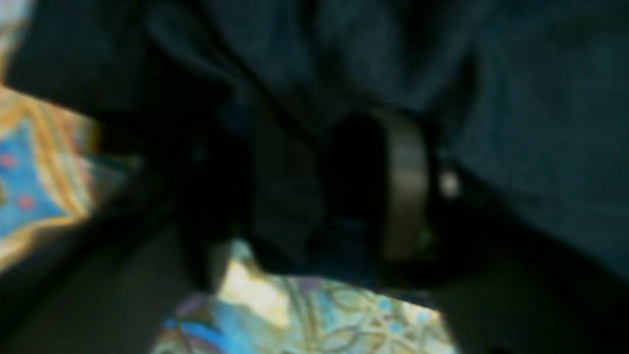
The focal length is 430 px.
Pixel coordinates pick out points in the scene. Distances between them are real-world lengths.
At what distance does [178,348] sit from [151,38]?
0.297 feet

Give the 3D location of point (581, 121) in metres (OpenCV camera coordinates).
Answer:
(0.079, -0.017, 0.126)

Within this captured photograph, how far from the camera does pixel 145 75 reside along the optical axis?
113mm

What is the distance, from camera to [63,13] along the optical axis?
112 mm

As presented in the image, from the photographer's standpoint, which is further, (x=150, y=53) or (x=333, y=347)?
(x=333, y=347)

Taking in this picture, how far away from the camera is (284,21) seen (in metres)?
0.115

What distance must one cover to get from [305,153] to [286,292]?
1.73 inches

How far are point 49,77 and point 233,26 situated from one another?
0.171 ft

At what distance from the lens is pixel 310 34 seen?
0.382ft

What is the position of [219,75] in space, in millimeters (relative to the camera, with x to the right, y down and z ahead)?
(-25, -27, 115)

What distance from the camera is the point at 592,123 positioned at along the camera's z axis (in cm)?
12.7

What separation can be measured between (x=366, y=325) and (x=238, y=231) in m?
0.050

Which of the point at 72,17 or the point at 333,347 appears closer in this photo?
the point at 72,17

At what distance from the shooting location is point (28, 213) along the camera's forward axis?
4.86 inches

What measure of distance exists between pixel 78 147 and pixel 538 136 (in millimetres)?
132

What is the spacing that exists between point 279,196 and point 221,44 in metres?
0.044

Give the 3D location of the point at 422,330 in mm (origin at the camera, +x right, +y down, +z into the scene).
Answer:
(34, 48, 136)

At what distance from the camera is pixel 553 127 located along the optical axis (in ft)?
0.414

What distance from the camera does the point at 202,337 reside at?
0.132 meters

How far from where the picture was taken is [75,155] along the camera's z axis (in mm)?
122
